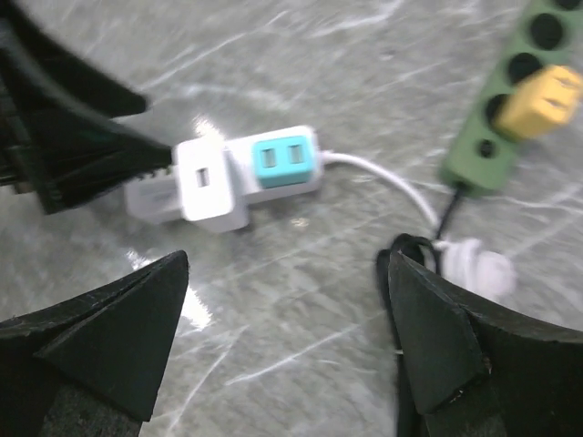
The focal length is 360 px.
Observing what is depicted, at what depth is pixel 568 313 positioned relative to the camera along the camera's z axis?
290mm

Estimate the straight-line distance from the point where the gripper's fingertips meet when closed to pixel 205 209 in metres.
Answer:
0.096

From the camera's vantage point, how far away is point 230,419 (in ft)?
0.920

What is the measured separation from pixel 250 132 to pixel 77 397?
275 millimetres

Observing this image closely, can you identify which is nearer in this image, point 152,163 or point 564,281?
point 152,163

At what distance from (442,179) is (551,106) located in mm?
95

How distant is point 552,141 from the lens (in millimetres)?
319

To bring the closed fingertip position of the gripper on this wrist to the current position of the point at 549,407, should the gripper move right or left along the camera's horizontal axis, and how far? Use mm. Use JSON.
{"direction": "right", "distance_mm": 45}

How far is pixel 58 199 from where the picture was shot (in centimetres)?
20.6

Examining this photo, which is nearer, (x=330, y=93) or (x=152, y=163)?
(x=152, y=163)

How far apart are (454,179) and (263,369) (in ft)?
0.723

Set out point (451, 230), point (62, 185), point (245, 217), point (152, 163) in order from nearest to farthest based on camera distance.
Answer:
1. point (62, 185)
2. point (152, 163)
3. point (245, 217)
4. point (451, 230)

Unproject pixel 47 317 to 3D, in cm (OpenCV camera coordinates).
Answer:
(-5.7, 2.3, 8.1)

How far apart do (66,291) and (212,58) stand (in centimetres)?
24.8

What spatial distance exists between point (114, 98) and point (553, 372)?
1.013ft

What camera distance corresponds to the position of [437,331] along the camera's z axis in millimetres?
95

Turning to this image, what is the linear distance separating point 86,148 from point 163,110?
0.449ft

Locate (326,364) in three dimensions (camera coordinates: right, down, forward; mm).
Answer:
(23, 119, 287)

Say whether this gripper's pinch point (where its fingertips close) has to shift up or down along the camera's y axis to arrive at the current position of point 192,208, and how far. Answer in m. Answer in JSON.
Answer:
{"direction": "up", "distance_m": 0.023}

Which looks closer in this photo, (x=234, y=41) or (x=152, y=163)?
(x=152, y=163)

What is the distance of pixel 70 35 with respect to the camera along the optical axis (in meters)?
0.351

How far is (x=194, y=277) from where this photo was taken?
0.303 meters

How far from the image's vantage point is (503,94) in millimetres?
296

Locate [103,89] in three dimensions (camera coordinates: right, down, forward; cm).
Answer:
(-14.7, -9.6, 26.7)

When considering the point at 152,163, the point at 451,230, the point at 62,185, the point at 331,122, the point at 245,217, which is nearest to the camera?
the point at 62,185

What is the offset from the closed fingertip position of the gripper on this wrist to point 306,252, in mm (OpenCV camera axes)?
(12, 12, 155)

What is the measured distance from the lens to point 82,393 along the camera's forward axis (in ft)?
0.260
